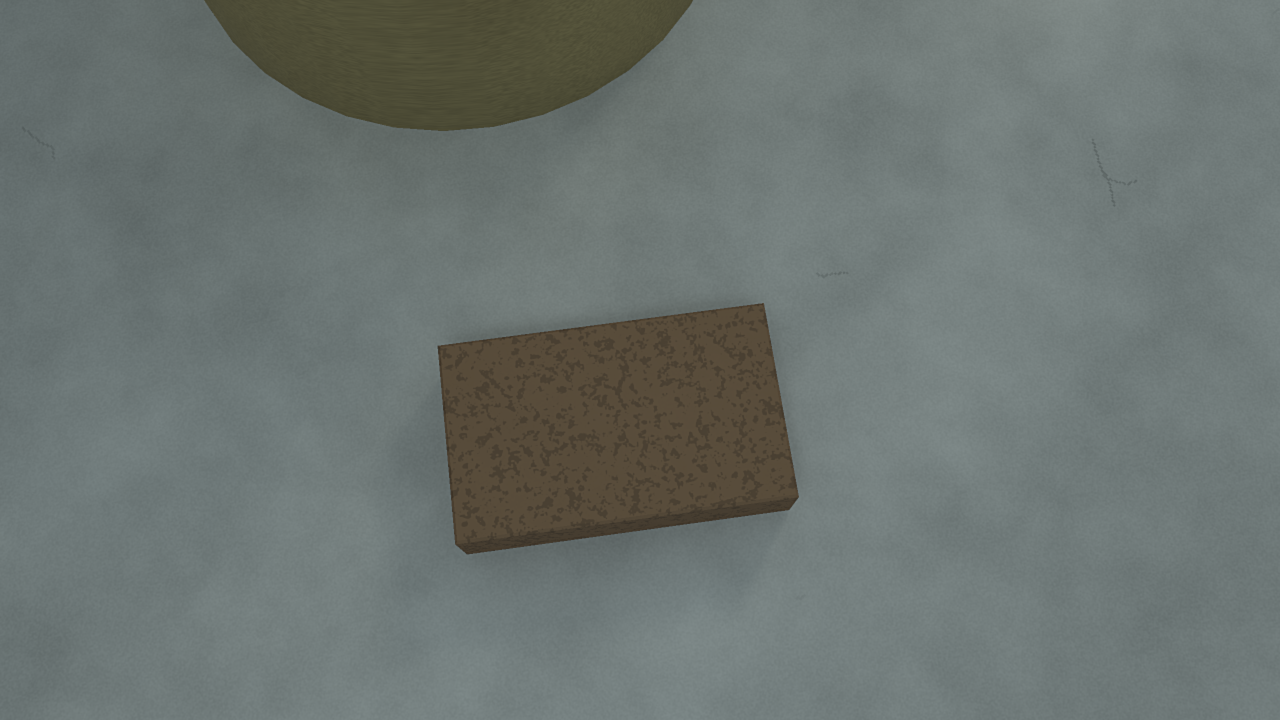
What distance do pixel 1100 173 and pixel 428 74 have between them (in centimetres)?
22.1

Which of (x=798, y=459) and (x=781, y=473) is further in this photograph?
(x=798, y=459)

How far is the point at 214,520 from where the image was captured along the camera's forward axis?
1.114ft

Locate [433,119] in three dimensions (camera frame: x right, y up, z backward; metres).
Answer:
(-0.068, 0.079, -0.370)

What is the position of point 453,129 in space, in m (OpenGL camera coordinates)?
(-0.063, 0.077, -0.377)

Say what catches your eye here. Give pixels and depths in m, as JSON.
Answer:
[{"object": "box", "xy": [614, 429], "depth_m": 0.323}]

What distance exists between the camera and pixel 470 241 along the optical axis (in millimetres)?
366

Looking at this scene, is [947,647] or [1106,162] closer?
[947,647]

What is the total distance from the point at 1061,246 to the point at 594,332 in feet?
0.515

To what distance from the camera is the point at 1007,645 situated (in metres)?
0.328

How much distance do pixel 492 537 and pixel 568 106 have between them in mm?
152

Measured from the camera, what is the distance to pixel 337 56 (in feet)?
1.111

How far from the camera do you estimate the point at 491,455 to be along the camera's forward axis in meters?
0.321

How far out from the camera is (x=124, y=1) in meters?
0.393

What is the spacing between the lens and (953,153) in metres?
0.375

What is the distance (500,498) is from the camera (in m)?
0.317

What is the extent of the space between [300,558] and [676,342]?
0.130 m
